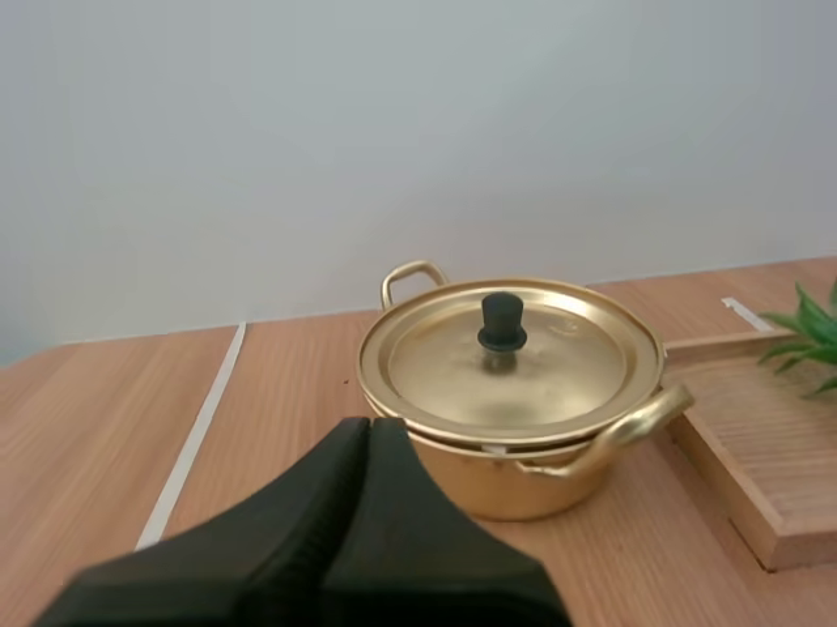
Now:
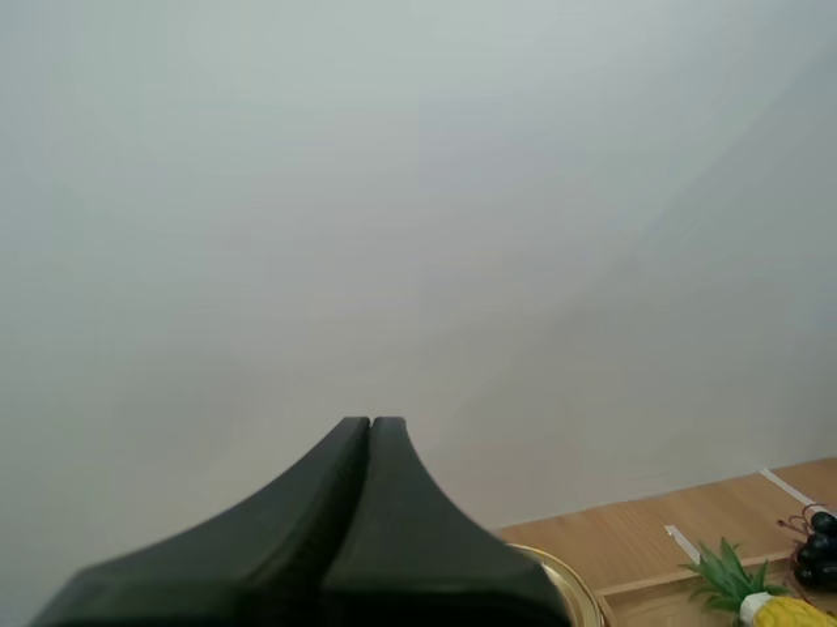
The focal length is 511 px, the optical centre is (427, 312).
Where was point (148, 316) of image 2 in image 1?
out of view
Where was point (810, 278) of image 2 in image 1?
out of view
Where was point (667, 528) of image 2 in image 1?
[724, 300]
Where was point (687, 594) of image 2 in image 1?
[756, 358]
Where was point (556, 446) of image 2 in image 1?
[599, 190]
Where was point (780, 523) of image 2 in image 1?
out of view
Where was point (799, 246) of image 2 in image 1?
out of view
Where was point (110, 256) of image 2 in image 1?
out of view
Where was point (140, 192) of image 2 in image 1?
out of view
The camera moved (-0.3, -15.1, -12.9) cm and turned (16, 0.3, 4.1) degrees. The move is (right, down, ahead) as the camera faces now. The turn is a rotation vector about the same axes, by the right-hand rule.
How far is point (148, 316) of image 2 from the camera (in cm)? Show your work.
Same point in image 1: out of view, so can't triangulate
Depth: about 51.8 cm
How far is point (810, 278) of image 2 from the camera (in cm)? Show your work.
Same point in image 1: out of view, so can't triangulate
Depth: about 59.5 cm
